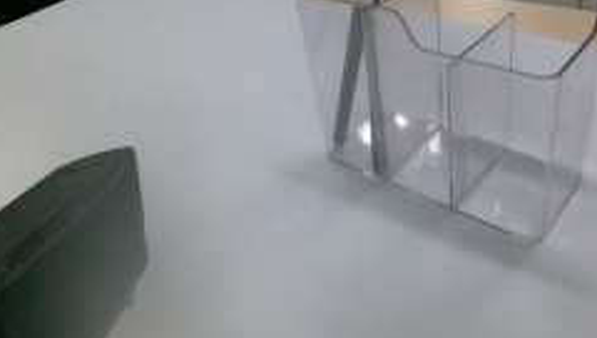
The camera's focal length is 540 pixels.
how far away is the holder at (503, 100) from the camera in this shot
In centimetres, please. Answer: 19.8cm
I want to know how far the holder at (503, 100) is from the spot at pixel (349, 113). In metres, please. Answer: 0.088m
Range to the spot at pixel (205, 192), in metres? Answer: 0.305m
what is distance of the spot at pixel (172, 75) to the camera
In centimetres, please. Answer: 42.2cm
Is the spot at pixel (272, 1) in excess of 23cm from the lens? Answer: Yes
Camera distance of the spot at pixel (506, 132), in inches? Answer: 8.1in
